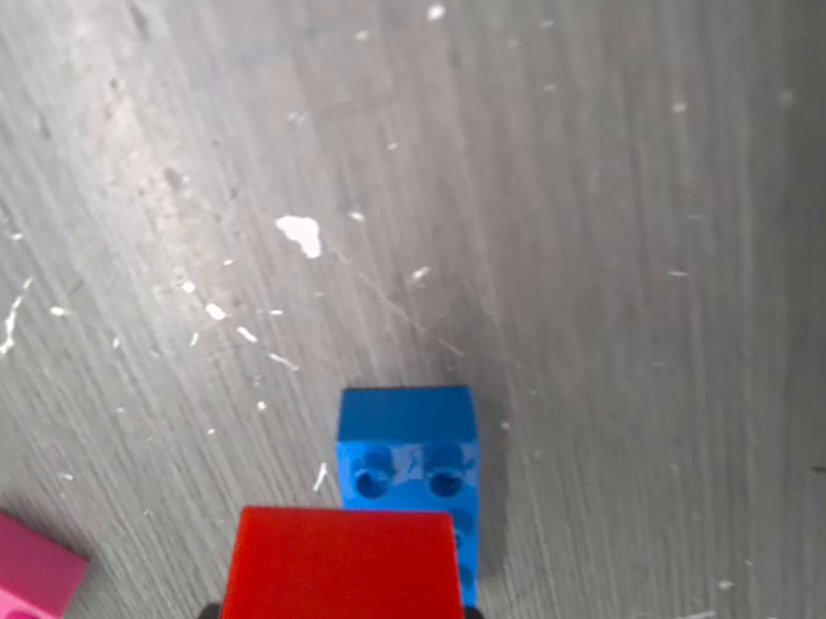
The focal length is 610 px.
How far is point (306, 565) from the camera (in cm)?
8.3
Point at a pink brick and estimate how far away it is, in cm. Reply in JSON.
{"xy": [2, 595], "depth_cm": 16.2}
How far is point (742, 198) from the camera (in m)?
0.12
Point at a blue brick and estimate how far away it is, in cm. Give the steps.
Pixel: (409, 430)
Endpoints: (341, 495), (478, 495)
Apparent size = 478 - 341 = 137 px
Physical size ≈ 3.0 cm
Depth = focal length × physical size / apparent size = 610 × 3.0 / 137 = 13.4 cm
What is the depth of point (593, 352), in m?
0.14
